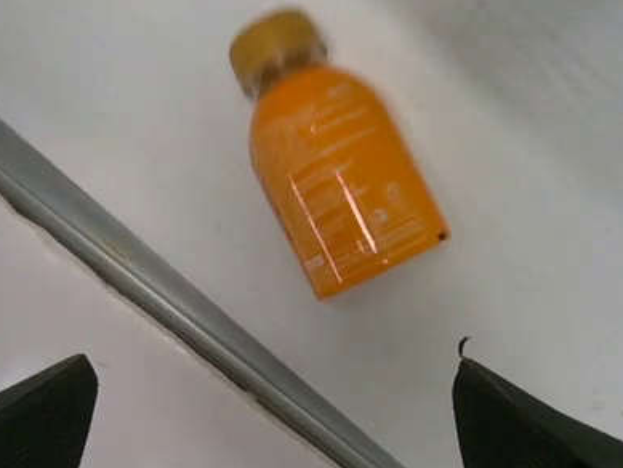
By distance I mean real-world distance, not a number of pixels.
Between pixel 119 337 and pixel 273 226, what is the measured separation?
0.114 metres

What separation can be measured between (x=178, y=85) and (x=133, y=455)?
22.2 centimetres

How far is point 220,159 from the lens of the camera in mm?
320

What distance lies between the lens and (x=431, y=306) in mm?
315

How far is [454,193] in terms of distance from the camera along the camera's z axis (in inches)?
11.79

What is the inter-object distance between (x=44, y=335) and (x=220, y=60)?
0.630 feet

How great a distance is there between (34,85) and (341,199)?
193mm

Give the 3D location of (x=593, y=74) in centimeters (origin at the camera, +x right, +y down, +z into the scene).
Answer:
(11.9, -6.7, 27.5)

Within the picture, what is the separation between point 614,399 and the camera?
30.6cm

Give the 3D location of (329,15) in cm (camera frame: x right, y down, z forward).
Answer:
(0.8, -9.7, 29.2)

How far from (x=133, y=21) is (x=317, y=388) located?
0.210m

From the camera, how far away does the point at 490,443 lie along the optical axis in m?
0.116

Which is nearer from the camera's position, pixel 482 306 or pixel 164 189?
pixel 482 306

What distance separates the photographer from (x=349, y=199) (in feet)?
0.792

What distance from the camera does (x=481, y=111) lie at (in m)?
0.288

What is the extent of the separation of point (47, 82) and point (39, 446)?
10.33 inches

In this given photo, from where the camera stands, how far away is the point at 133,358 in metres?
0.355

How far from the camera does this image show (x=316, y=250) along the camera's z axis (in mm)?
248

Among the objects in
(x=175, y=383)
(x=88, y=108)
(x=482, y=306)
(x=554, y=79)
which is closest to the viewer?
(x=554, y=79)

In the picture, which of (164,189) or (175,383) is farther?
(175,383)

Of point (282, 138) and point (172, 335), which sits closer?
point (282, 138)

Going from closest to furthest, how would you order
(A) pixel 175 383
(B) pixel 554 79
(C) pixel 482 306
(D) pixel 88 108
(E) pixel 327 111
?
(E) pixel 327 111 → (B) pixel 554 79 → (C) pixel 482 306 → (D) pixel 88 108 → (A) pixel 175 383

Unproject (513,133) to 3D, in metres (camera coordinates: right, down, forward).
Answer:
(0.090, -0.044, 0.288)
